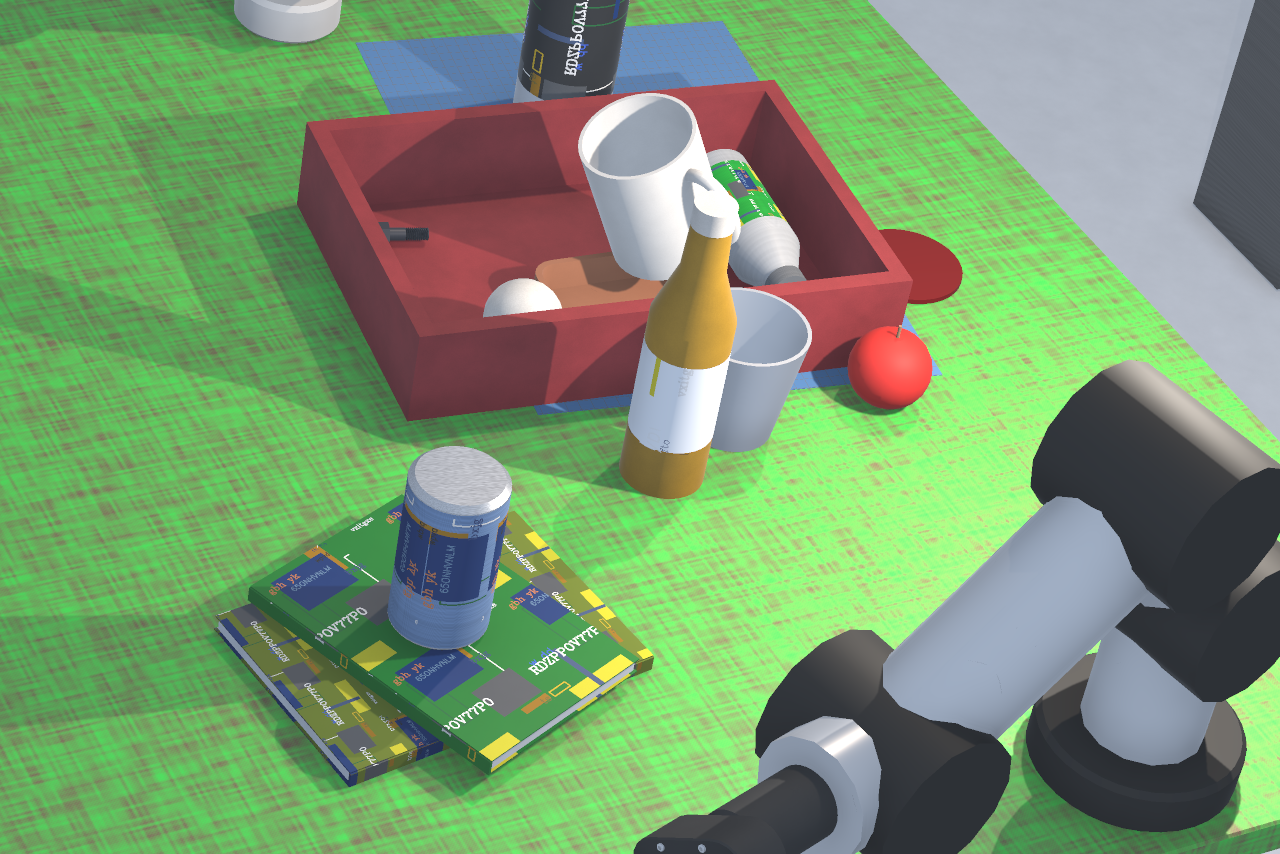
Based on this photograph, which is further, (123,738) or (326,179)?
(326,179)

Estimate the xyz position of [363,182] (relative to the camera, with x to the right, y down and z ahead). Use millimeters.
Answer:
(-206, -182, 2720)

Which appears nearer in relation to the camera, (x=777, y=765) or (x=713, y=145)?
(x=777, y=765)

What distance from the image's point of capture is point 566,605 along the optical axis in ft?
7.891

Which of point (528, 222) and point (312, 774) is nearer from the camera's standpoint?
point (312, 774)

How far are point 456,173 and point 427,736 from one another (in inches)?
23.60

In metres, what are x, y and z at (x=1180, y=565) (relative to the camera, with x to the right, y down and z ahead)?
(0.317, 0.081, 2.136)

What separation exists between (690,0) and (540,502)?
2.237 ft

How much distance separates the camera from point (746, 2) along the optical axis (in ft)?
10.003

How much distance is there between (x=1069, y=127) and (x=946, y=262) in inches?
70.53

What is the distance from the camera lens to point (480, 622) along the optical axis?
7.650ft

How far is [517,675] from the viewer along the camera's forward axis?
2.328 meters

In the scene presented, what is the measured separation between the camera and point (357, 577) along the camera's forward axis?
2377 millimetres

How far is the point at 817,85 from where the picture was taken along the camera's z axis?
2.966 m

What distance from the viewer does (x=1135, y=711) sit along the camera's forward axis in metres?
2.315

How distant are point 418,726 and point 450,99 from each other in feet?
2.383

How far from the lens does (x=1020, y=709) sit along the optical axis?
2.197 metres
